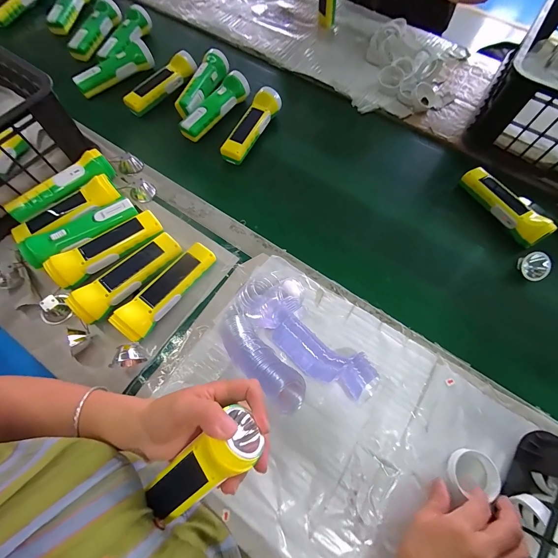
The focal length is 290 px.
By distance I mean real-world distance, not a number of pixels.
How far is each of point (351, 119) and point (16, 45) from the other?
88.2 cm

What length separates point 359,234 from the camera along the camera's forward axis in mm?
591

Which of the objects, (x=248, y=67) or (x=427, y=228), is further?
(x=248, y=67)

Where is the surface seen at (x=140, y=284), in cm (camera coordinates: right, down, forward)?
(-20.2, 0.8, 42.0)

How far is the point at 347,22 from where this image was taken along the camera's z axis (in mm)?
805

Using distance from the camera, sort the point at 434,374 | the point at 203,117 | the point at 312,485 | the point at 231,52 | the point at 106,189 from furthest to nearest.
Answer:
the point at 231,52
the point at 203,117
the point at 106,189
the point at 434,374
the point at 312,485

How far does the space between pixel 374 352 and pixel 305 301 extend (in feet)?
0.39

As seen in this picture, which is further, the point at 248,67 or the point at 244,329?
the point at 248,67

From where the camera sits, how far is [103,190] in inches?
17.91

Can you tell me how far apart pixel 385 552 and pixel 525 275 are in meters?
0.45

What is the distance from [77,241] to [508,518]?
63.2 cm

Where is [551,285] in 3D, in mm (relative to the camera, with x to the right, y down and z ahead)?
(474, 11, 502)

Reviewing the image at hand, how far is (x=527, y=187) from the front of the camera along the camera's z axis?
57.3cm

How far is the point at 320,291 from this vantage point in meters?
0.45

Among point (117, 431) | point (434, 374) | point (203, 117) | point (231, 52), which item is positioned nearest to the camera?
point (117, 431)

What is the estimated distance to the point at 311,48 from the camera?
2.385 feet

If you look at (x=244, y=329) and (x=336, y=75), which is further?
(x=336, y=75)

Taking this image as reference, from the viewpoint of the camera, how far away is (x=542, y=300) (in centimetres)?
50.3

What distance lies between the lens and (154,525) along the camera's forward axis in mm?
239

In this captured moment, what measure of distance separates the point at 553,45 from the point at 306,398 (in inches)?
39.11

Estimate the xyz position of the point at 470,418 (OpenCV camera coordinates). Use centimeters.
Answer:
(25.0, 18.3, 37.7)

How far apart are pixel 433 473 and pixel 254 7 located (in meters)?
1.15

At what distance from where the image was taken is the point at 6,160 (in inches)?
18.94
